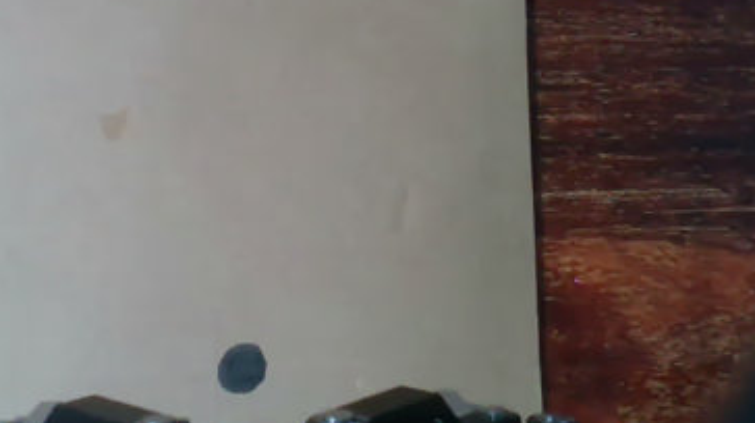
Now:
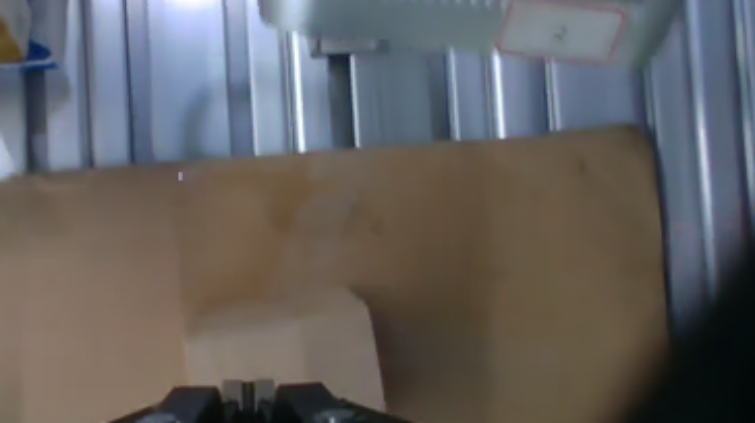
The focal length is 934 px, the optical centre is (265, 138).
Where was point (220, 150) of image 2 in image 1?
out of view
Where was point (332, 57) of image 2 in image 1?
out of view
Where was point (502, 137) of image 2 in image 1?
out of view
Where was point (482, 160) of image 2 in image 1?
out of view
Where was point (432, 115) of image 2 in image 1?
out of view
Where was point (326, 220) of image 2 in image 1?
out of view
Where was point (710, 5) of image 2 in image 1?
out of view
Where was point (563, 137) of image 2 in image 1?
out of view
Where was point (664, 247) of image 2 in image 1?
out of view
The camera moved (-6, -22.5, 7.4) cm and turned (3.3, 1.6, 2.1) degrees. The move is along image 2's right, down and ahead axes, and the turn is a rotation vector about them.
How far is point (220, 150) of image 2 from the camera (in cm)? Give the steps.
Same point in image 1: out of view, so can't triangulate
Estimated depth ≈ 35.9 cm
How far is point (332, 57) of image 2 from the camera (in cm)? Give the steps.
Same point in image 1: out of view, so can't triangulate
Estimated depth ≈ 36.3 cm
